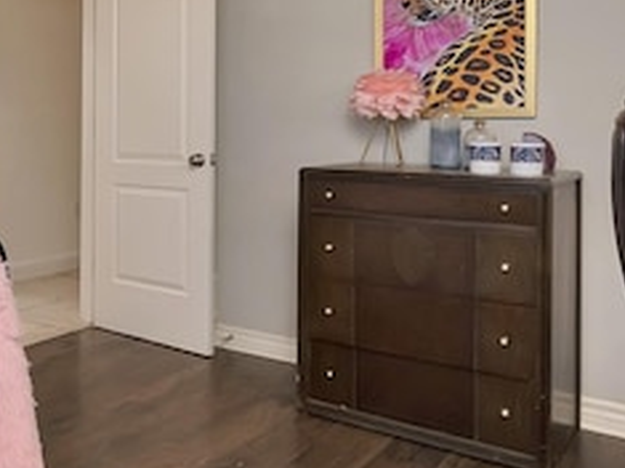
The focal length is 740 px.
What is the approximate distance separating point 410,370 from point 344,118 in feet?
3.58

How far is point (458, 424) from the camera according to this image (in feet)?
8.90

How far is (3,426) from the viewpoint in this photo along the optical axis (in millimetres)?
1935

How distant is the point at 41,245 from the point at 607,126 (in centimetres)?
346

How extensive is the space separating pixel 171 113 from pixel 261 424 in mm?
1445

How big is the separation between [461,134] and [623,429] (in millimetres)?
1149

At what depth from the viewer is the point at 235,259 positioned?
11.8 feet

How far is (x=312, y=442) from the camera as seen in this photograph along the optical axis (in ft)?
8.84

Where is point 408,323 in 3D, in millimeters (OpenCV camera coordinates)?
(291, 285, 2749)

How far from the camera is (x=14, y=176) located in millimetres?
4576

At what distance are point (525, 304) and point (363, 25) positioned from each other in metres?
1.31

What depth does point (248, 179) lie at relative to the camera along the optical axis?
351 centimetres

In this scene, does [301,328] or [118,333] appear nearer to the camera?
[301,328]

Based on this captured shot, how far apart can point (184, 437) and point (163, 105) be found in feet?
5.05

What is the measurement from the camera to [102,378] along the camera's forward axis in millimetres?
3082

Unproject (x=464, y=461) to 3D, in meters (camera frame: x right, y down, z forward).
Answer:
(0.44, 0.70, 2.67)

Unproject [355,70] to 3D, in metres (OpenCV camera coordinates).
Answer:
(0.16, -0.71, 3.21)

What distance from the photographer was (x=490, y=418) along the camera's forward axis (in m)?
2.66

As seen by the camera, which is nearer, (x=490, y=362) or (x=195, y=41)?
(x=490, y=362)

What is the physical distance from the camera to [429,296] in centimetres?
270

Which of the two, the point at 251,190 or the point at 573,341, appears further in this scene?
the point at 251,190
